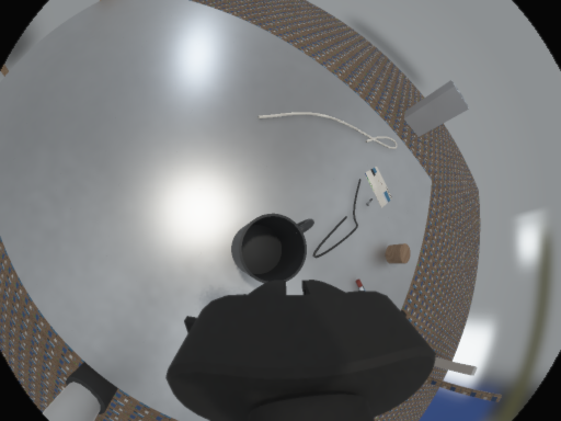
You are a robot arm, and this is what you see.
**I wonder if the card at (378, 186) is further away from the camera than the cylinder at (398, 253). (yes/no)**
Yes.

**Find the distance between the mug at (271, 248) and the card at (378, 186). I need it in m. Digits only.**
0.283

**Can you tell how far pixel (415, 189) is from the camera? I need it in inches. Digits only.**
18.3

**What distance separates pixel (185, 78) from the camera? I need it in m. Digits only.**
0.291

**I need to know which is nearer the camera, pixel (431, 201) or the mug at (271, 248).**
mug at (271, 248)

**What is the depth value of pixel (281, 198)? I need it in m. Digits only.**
0.310

